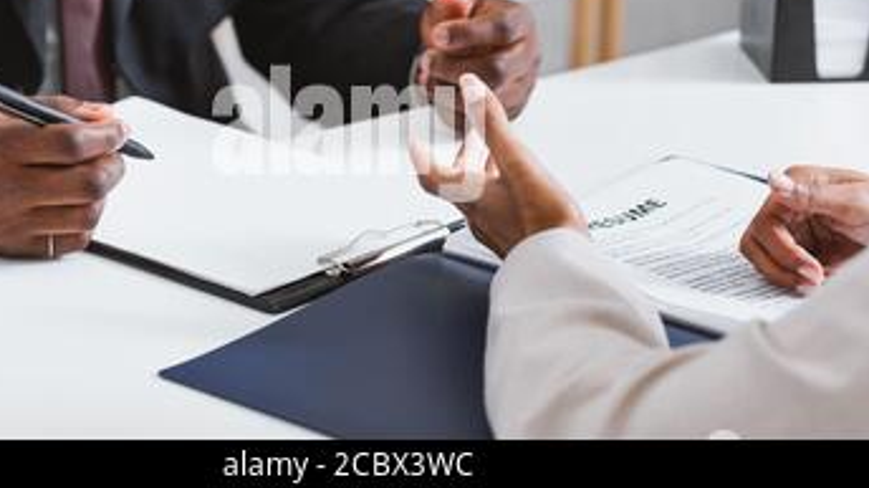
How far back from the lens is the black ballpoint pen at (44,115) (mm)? 1907 millimeters.
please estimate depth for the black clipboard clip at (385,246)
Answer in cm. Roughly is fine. 194 centimeters.
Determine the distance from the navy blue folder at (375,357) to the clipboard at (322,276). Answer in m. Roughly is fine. 0.15 meters.
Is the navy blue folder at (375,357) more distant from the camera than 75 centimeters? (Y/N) Y.
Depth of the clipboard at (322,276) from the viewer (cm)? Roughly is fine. 190 centimeters.
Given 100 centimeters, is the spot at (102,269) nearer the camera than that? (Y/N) N.
